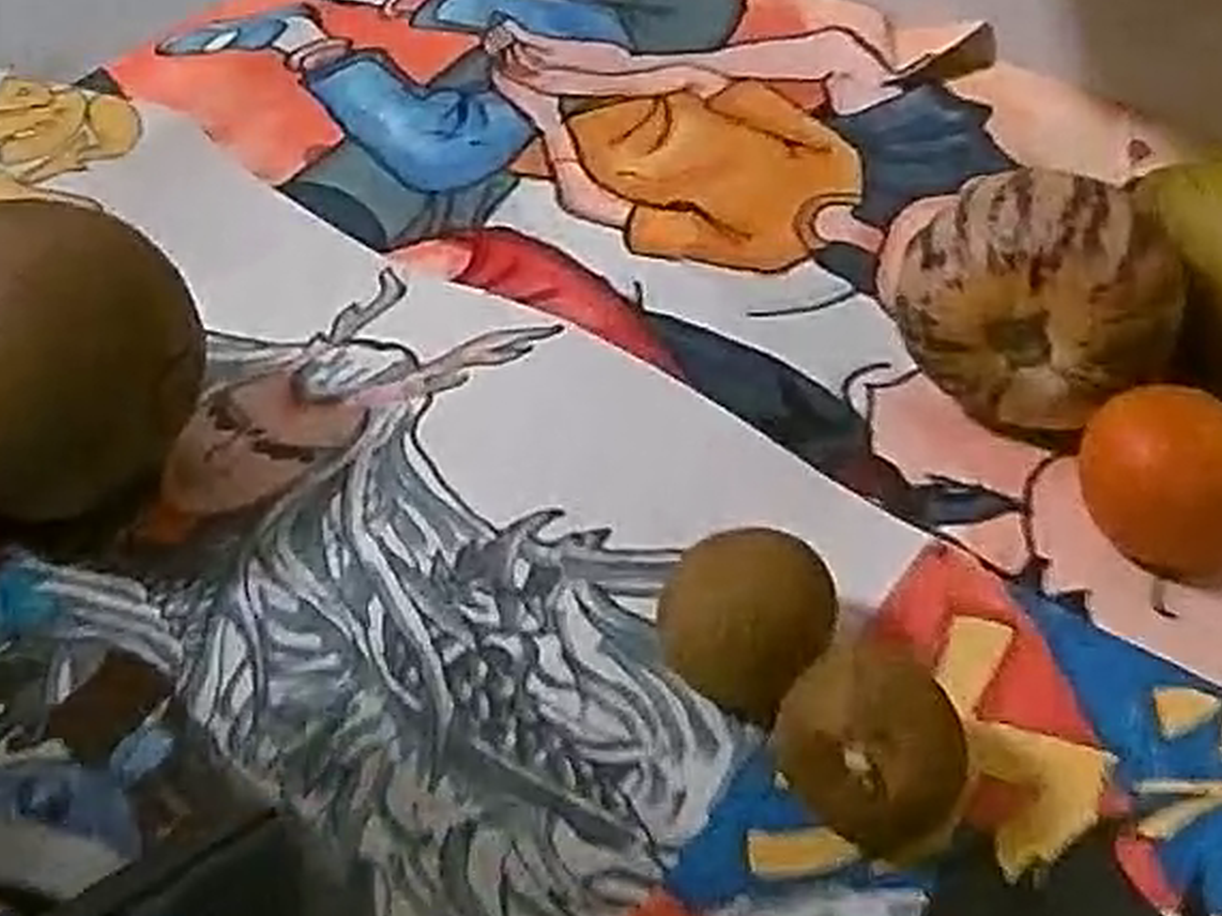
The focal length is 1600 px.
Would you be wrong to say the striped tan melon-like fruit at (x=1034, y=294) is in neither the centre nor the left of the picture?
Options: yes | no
no
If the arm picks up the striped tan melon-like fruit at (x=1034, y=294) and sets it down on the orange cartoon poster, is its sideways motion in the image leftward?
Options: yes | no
yes
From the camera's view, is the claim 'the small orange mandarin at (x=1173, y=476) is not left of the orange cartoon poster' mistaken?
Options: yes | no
no
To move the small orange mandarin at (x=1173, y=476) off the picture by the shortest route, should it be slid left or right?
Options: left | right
right
